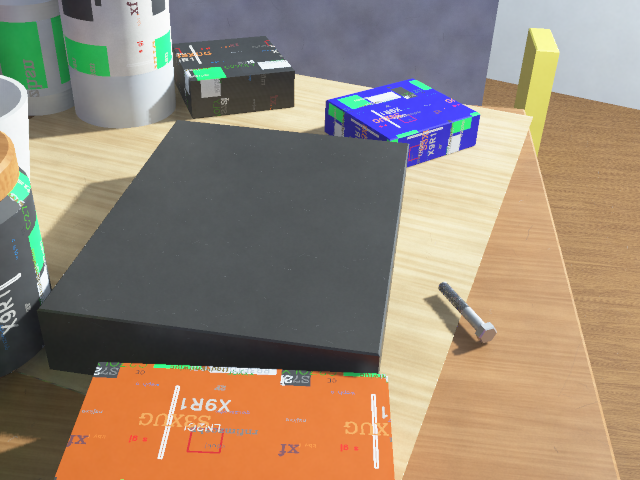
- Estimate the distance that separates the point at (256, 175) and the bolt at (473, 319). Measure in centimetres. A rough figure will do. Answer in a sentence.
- The point at (256, 175) and the bolt at (473, 319) sit about 15 centimeters from each other.
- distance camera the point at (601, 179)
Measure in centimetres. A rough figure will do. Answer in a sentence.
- The distance between the lens and the point at (601, 179) is 242 centimeters.
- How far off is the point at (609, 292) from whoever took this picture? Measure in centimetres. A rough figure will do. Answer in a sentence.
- The point at (609, 292) lies at roughly 193 centimeters from the camera.
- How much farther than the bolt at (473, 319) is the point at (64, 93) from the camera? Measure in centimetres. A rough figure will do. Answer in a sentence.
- The depth of the point at (64, 93) exceeds that of the bolt at (473, 319) by 19 centimeters.
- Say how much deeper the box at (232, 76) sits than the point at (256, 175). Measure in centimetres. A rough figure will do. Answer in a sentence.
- The distance from the camera to the box at (232, 76) exceeds that to the point at (256, 175) by 13 centimeters.
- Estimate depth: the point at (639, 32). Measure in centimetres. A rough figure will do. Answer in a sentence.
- The camera is separated from the point at (639, 32) by 274 centimeters.
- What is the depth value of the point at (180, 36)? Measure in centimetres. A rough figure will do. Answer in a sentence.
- The point at (180, 36) appears at a camera distance of 99 centimeters.
